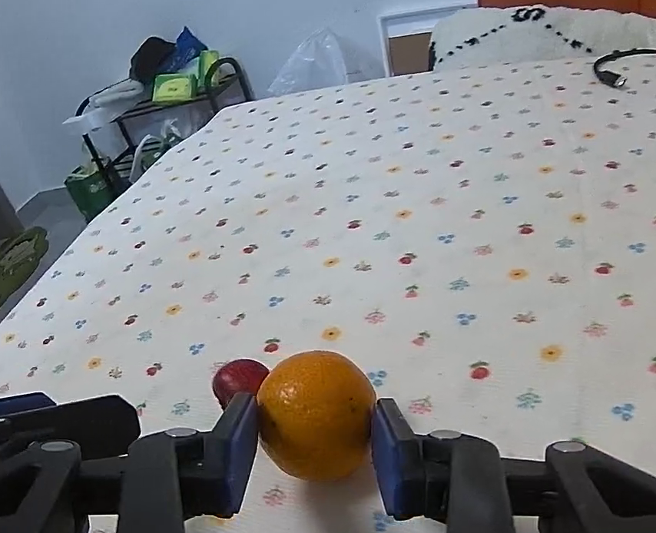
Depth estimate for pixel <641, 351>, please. Roughly 17.9 cm.
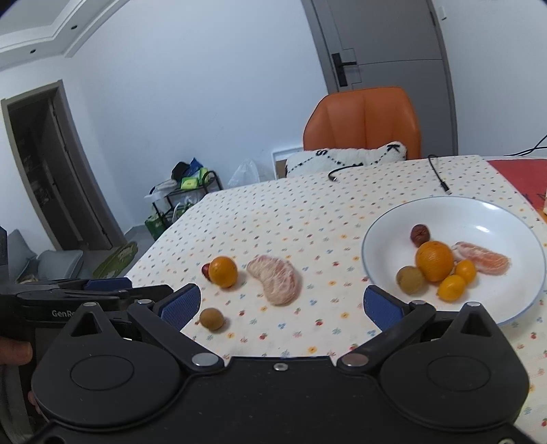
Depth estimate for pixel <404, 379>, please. Roughly 4.5 cm.
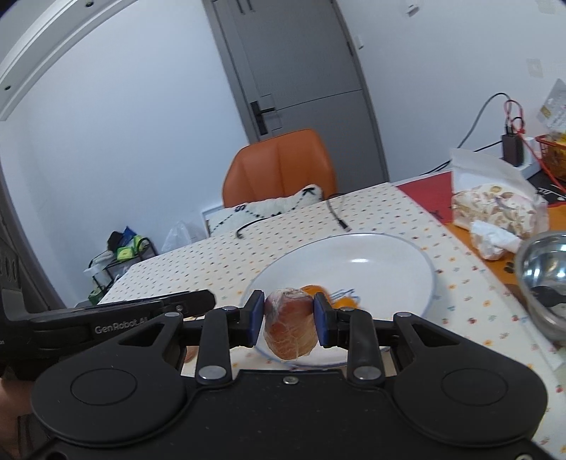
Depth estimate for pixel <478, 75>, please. Roughly 59.1 cm.
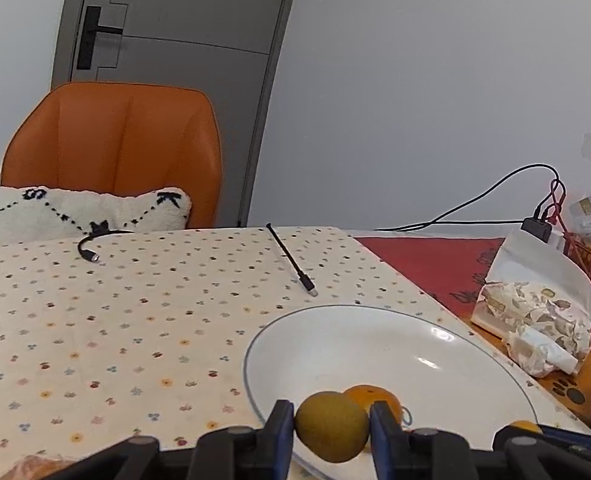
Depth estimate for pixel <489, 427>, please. Roughly 28.3 cm.
